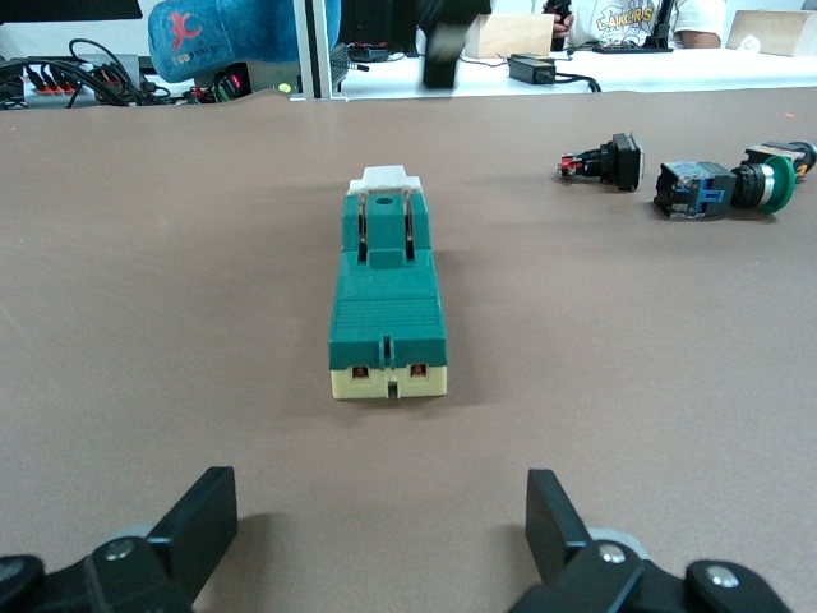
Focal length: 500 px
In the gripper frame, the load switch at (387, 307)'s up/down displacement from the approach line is 6.1 cm up.
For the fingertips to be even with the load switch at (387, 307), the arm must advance 3.4 cm.
